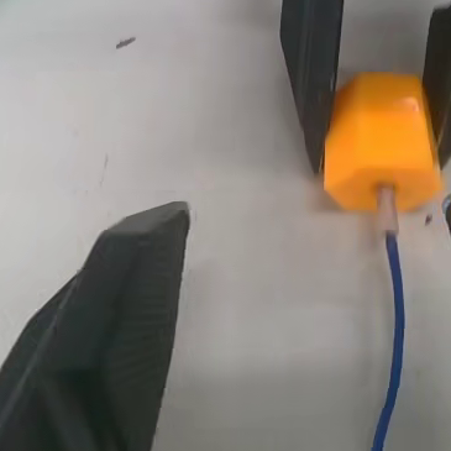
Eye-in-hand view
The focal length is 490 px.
<question>Which side edge, right or left, would the yellow-orange block at (379,139) leave the frame through if it took the shortest horizontal path out?</question>
<answer>Right</answer>
<question>Would pulling the yellow-orange block at (379,139) to the right bring it closer to the centre of the photo?</question>
<answer>No</answer>
